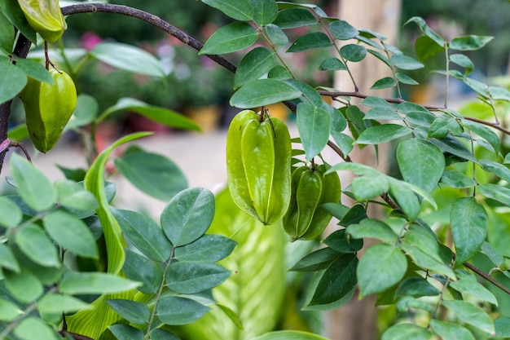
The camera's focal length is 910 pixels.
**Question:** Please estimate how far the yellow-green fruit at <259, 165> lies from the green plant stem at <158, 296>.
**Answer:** approx. 5.5 in

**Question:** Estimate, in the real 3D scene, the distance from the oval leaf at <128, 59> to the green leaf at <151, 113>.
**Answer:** approx. 4.0 in

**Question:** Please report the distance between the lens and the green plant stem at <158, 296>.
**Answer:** approx. 30.0 in

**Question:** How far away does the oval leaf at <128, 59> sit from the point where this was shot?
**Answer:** approx. 48.0 in

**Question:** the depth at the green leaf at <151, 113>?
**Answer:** approx. 50.9 in

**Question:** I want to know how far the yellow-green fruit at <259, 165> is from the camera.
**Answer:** approx. 30.4 in

